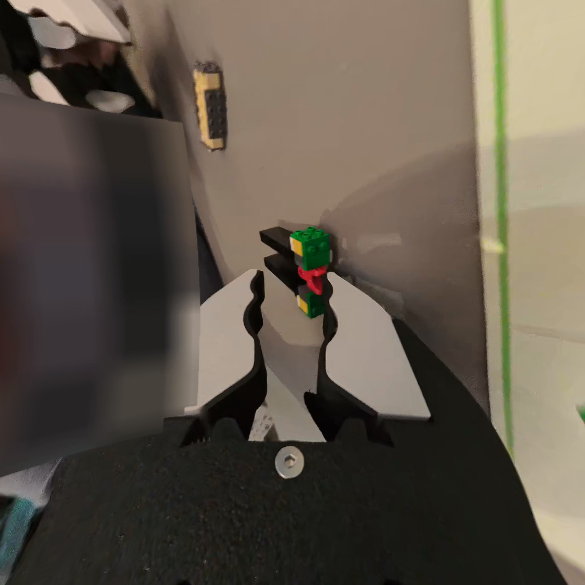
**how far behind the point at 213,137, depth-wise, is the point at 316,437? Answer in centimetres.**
11.0 cm

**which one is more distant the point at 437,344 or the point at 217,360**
the point at 437,344

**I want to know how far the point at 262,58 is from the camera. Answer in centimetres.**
13.6 cm

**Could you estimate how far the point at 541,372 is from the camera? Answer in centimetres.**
8.2 cm

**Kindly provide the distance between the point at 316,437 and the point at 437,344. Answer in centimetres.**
25.1 cm

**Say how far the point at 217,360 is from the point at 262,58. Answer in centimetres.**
16.2 cm

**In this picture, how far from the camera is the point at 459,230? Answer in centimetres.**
8.8 cm

